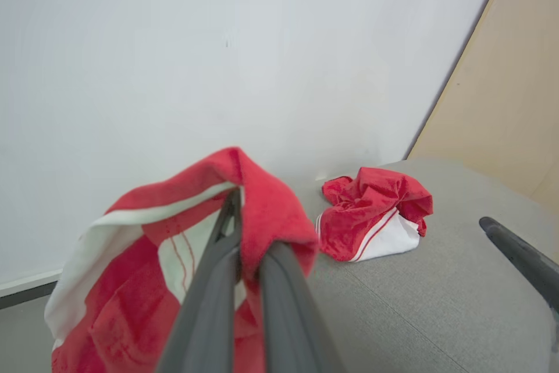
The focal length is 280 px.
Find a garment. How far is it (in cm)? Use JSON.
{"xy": [372, 223], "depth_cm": 49.7}
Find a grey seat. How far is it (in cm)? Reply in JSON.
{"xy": [432, 309], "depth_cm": 42.6}
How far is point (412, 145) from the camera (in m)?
1.661
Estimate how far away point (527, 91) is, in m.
1.166
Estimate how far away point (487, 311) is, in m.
0.429
